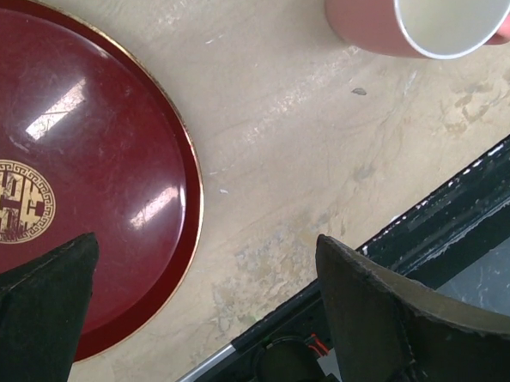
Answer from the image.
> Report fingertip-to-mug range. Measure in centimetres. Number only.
23.8
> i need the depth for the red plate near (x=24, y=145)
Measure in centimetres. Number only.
27.4
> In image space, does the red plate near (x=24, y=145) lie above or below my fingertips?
above
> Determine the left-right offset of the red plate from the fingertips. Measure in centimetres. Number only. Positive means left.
14.3
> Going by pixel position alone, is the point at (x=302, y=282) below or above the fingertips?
below
